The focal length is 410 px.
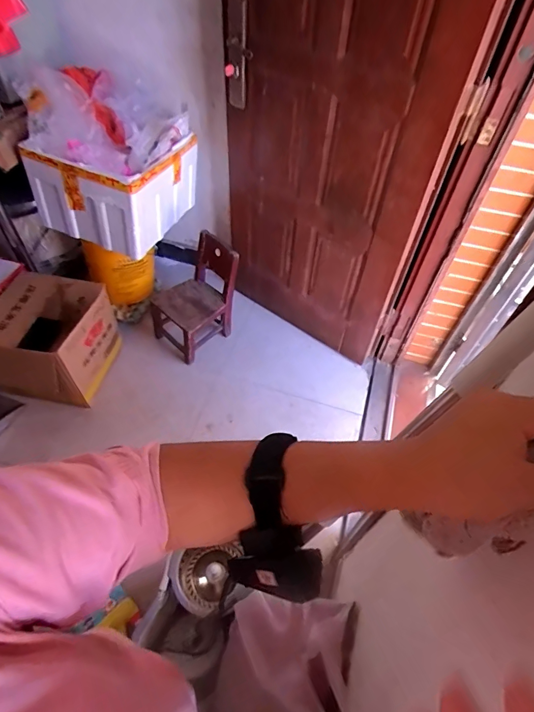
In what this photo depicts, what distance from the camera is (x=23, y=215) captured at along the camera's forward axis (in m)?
1.498

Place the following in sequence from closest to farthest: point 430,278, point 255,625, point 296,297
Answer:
point 255,625 < point 430,278 < point 296,297

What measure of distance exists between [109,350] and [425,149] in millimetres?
1217

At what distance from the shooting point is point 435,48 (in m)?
0.913

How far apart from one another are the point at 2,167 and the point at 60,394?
2.419 ft

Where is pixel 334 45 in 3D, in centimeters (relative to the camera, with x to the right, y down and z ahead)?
(17.0, -78.5, 102.4)

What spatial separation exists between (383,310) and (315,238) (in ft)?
1.167

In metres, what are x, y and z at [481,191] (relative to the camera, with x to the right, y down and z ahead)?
(0.580, -0.444, 1.097)

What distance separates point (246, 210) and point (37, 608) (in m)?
1.547

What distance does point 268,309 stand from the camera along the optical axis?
5.944 ft

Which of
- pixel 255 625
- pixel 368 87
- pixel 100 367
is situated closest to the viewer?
pixel 255 625

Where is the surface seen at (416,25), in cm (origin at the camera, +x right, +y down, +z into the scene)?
(33.5, -74.2, 91.0)

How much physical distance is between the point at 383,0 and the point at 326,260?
28.35 inches

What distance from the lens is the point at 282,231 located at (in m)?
1.512

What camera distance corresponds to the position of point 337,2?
3.147 feet

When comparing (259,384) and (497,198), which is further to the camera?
(259,384)

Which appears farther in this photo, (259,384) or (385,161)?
(259,384)

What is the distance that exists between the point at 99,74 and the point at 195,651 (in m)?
1.766

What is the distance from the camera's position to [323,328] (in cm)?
171.2

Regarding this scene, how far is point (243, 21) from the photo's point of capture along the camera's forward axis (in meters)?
1.153

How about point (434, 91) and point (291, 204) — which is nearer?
point (434, 91)

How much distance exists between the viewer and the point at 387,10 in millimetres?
925

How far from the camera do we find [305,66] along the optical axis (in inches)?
43.73
